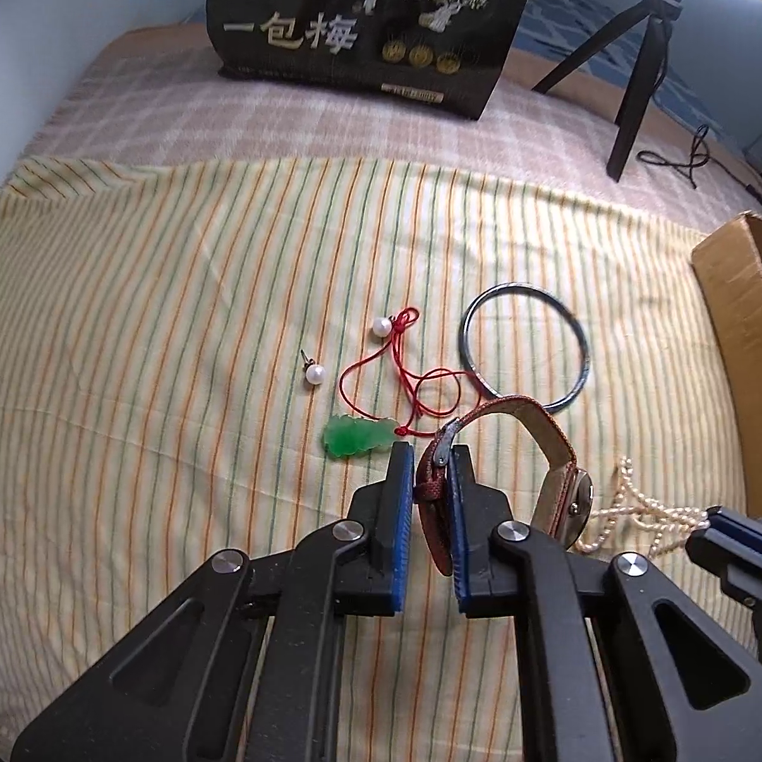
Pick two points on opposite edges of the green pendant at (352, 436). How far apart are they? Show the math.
Actual size ≈ 3.0 cm
Edge pixels: (323, 435), (395, 439)
Size in the image = √((395 - 323)² + (439 - 435)²) = 72 px
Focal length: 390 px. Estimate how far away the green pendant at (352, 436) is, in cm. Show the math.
Depth = focal length × actual size / size in the image = 390 × 3.0 / 72 = 16.2 cm
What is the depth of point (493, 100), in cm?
28.5
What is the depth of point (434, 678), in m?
0.125
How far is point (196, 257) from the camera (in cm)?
16.8
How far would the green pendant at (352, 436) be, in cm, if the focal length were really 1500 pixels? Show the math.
Depth = focal length × actual size / size in the image = 1500 × 3.0 / 72 = 62.5 cm
